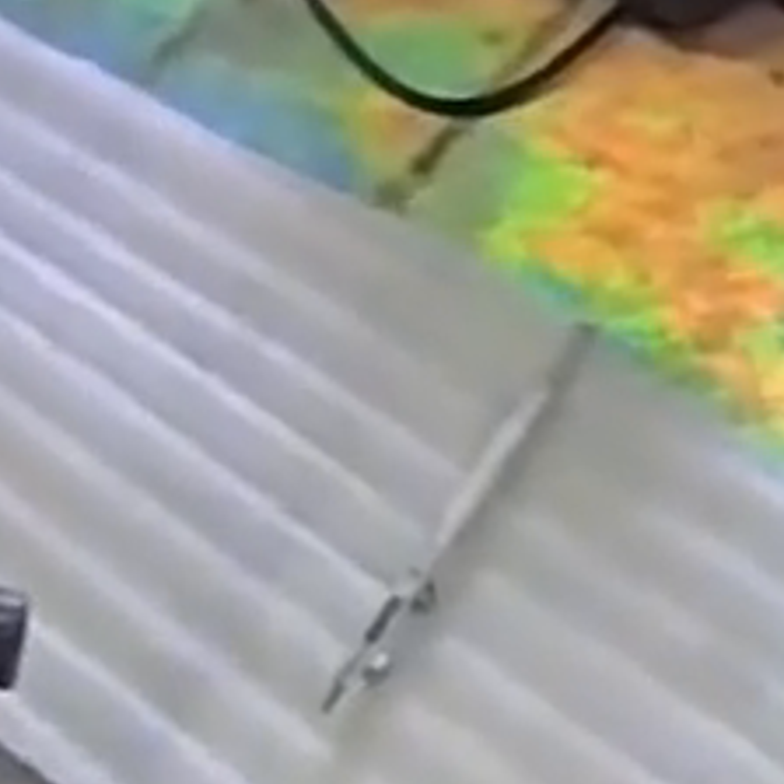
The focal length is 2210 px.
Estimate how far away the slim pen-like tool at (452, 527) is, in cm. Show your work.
Opposite edges: (591, 327), (337, 710)
Actual span parallel to the image plane ≈ 9.7 cm
Span in pixels = sqrt((591 - 337)^2 + (710 - 327)^2) = 460 px
Depth = focal length * actual span / span in pixels = 2210 * 9.7 / 460 = 46.6 cm
